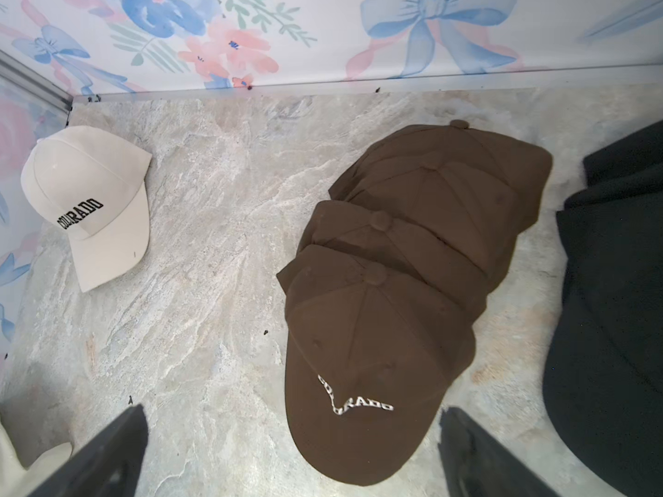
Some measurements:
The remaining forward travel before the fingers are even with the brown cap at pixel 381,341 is 10.5 cm.
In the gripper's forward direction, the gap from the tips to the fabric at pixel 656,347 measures 11.6 cm.
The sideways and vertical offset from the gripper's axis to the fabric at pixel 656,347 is 26.5 cm right and 7.7 cm down.
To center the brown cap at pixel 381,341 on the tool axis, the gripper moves 5.7 cm right and 6.4 cm down.
